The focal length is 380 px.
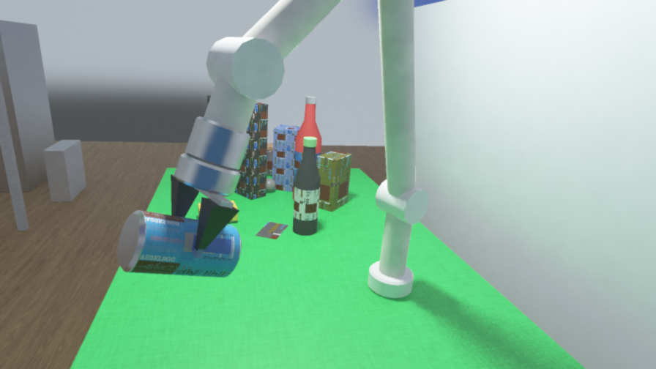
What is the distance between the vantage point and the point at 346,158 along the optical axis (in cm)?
106.3

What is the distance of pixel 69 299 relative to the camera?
6.437ft

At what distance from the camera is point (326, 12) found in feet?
1.482

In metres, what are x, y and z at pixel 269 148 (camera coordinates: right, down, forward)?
(-0.201, -0.123, 1.291)

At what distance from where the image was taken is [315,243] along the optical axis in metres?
0.874

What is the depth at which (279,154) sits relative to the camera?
45.62 inches

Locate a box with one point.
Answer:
(284, 157)

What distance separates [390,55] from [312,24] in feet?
0.481

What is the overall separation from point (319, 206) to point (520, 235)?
20.10 inches

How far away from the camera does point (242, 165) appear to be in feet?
3.581

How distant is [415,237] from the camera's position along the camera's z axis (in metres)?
0.943

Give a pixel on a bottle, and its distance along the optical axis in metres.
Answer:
(307,191), 0.870 metres

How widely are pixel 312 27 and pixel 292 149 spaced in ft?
2.324

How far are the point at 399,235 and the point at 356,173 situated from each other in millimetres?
777

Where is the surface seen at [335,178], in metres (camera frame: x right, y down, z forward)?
(0.021, -0.017, 1.029)

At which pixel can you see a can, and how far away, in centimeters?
[175,247], 40.3 centimeters

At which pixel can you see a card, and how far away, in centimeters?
[271,230], 92.0 centimeters

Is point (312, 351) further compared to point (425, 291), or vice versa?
point (425, 291)

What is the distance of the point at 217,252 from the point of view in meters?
0.437

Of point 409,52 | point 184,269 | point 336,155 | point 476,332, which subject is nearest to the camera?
point 184,269

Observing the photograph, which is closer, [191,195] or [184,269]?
[184,269]
